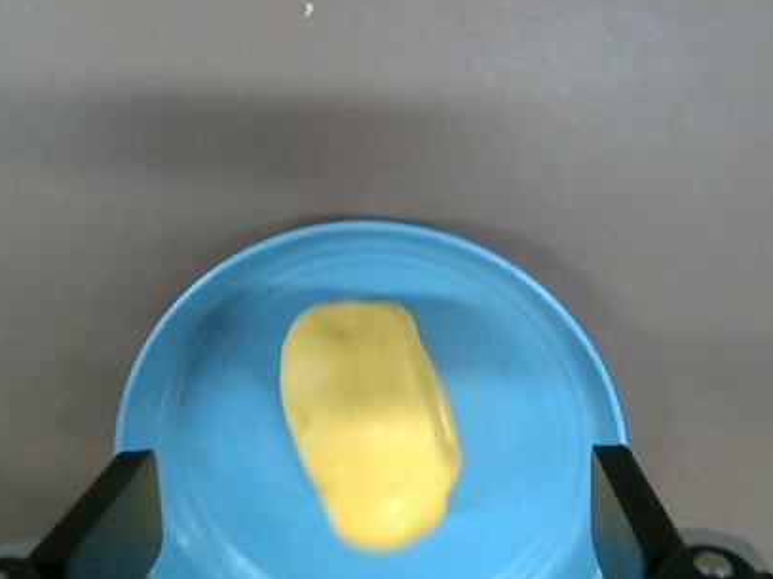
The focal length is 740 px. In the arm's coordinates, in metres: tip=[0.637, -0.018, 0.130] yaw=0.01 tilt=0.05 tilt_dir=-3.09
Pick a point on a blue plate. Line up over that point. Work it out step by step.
Blue plate: pixel (253, 572)
Going straight down, the gripper lands at: (404, 332)
Gap right in the picture: about -0.066 m
Gap up in the picture: about -0.110 m
Picture right, in the arm's axes = (cos(yaw), sin(yaw)) = (cos(0.01), sin(0.01)) = (1.000, 0.010)
Picture up, in the arm's axes = (-sin(yaw), cos(yaw)) = (-0.010, 1.000)
Move = gap right * picture right + gap up * picture up = -0.066 * (1.000, 0.010) + (-0.110) * (-0.010, 1.000) = (-0.065, -0.111) m
Goal = tip + move = (0.637, -0.018) + (-0.065, -0.111) = (0.572, -0.129) m
Length of the move = sqrt((-0.065)^2 + (-0.111)^2) = 0.129 m
Already lined up (within 0.02 m)? 0.129 >= 0.02, so no
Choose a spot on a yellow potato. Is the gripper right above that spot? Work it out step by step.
Yellow potato: pixel (363, 393)
Going straight down, the gripper lands at: (404, 332)
Gap right in the picture: about -0.013 m
Gap up in the picture: about -0.017 m
Picture right, in the arm's axes = (cos(yaw), sin(yaw)) = (cos(0.01), sin(0.01)) = (1.000, 0.010)
Picture up, in the arm's axes = (-sin(yaw), cos(yaw)) = (-0.010, 1.000)
Move = gap right * picture right + gap up * picture up = -0.013 * (1.000, 0.010) + (-0.017) * (-0.010, 1.000) = (-0.013, -0.017) m
Goal = tip + move = (0.637, -0.018) + (-0.013, -0.017) = (0.624, -0.035) m
Length of the move = sqrt((-0.013)^2 + (-0.017)^2) = 0.021 m
Lined up (within 0.02 m)? 0.021 >= 0.02, so no
